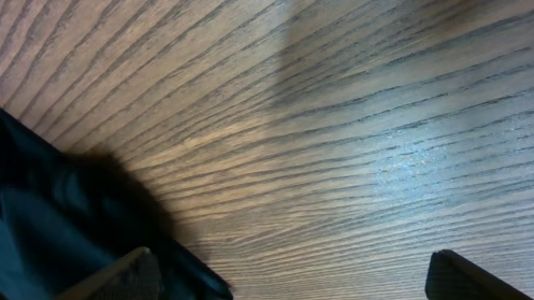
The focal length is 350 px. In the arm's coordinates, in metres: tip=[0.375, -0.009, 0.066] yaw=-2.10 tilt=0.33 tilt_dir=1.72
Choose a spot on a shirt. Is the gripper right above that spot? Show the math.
Shirt: at (16, 205)
Going straight down, the gripper lands at: (337, 122)
Error right in the picture ~ -0.172 m
Error up in the picture ~ -0.062 m
Picture right, in the arm's axes = (cos(yaw), sin(yaw)) = (cos(-2.10), sin(-2.10)) = (-0.505, -0.863)
Picture up, in the arm's axes = (-sin(yaw), cos(yaw)) = (0.863, -0.505)
Move = error right * picture right + error up * picture up = -0.172 * (-0.505, -0.863) + (-0.062) * (0.863, -0.505) = (0.033, 0.180) m
New position = tip + move = (0.375, -0.009) + (0.033, 0.180) = (0.408, 0.171) m
Distance to move = sqrt(0.033**2 + 0.180**2) = 0.183 m
Lined up (within 0.02 m)? 0.183 >= 0.02, so no
